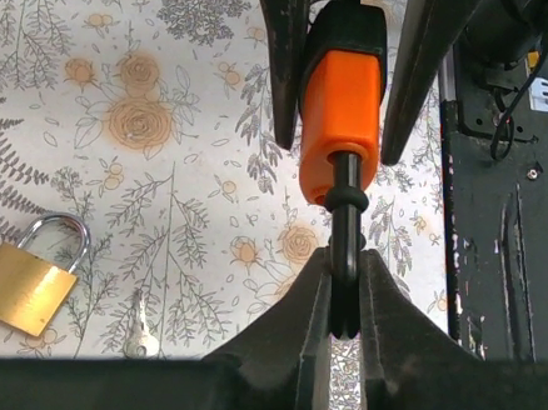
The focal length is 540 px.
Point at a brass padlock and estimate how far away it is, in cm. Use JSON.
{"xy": [19, 289], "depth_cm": 30.3}
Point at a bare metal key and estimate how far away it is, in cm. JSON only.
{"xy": [140, 343], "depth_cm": 32.9}
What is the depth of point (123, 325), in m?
0.330
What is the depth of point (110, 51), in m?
0.388
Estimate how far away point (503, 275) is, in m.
0.423
